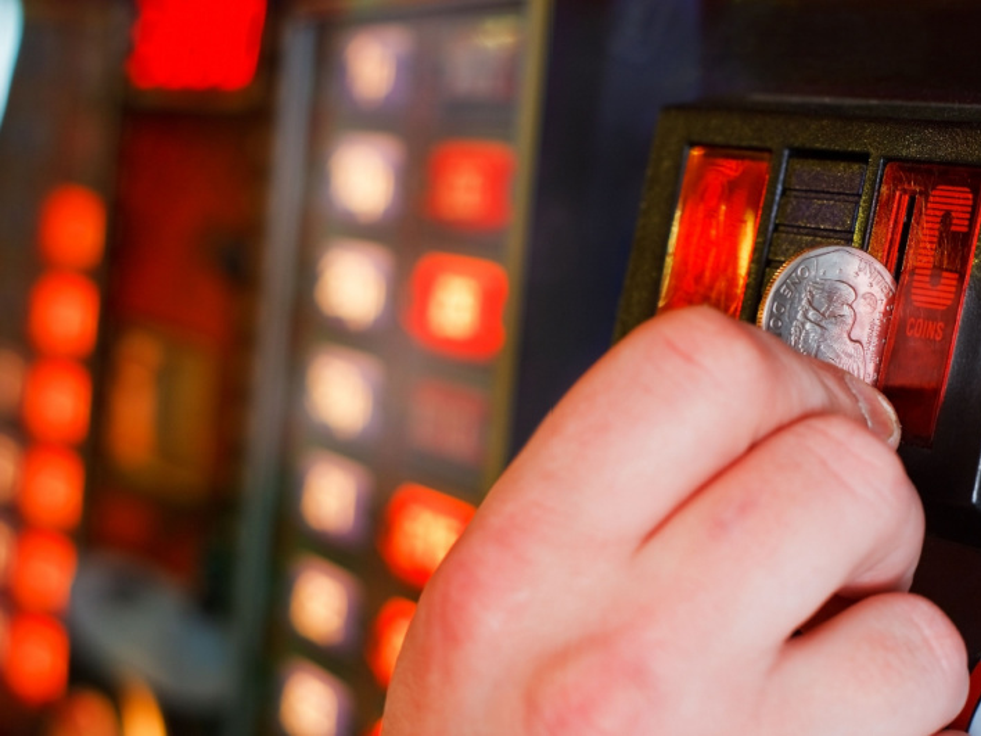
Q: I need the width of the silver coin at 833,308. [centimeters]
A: 2.3 centimeters
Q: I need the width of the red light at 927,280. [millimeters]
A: 18 millimeters
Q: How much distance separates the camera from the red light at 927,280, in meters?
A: 0.295 meters
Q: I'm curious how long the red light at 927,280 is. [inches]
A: 1.9 inches
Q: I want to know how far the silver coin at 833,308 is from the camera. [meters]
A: 0.300 meters
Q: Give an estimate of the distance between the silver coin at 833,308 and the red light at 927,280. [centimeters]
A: 1.7 centimeters
